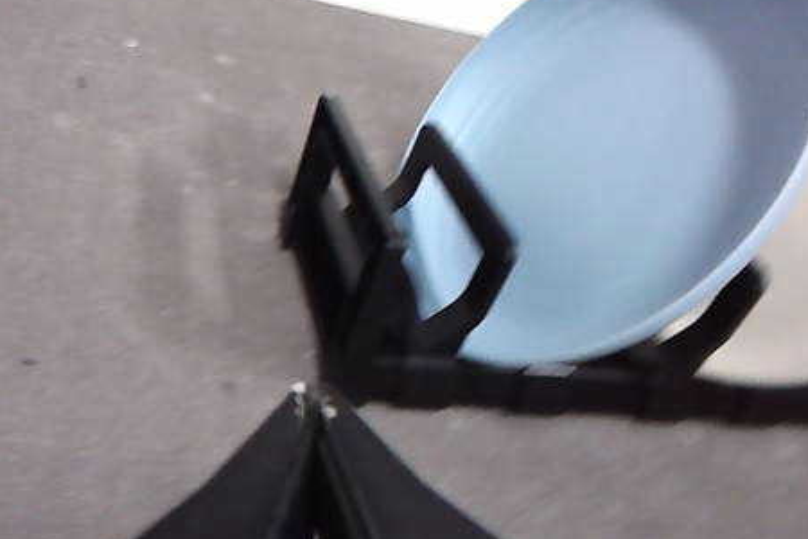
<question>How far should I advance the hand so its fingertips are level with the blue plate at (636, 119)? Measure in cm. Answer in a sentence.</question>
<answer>Depth-wise, along the approach, the blue plate at (636, 119) lies in front of the fingers by 23.8 centimetres.</answer>
